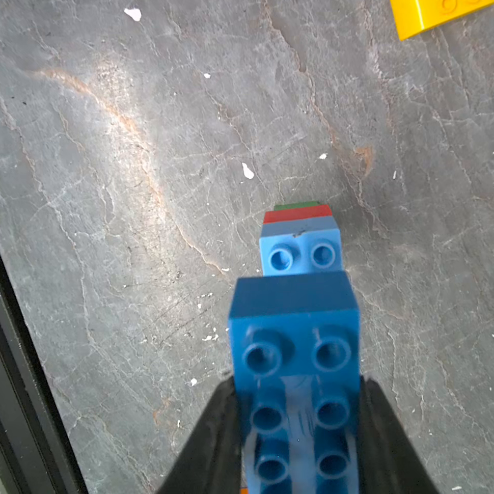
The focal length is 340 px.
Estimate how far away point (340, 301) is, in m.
0.086
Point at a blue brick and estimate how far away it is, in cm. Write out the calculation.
Pixel: (292, 314)
Edge pixels: (237, 396), (358, 389)
Apparent span = sqrt((358 - 237)**2 + (396 - 389)**2) = 121 px
True span ~ 3.0 cm
Distance = focal length * true span / apparent span = 340 * 3.0 / 121 = 8.4 cm
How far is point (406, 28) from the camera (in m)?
0.215
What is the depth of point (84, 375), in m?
0.272
